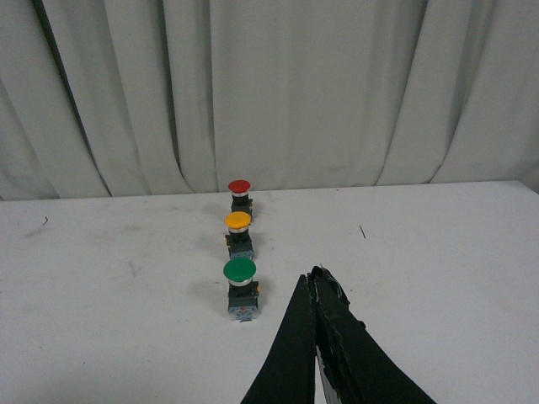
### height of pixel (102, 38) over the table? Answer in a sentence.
Its height is 30.5 centimetres.

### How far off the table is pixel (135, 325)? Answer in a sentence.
Its height is 0.0 centimetres.

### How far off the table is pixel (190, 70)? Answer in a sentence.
It's 25.3 centimetres up.

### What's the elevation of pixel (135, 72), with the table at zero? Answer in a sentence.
Its height is 25.4 centimetres.

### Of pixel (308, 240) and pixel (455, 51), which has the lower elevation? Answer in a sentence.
Pixel (308, 240) is lower.

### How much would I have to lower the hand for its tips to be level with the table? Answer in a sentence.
The drop is 27.3 centimetres.

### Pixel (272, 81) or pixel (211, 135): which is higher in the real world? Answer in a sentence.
Pixel (272, 81) is higher.

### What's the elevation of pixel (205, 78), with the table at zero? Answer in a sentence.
It's 23.7 centimetres up.

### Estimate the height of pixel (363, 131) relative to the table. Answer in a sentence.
Its height is 12.9 centimetres.

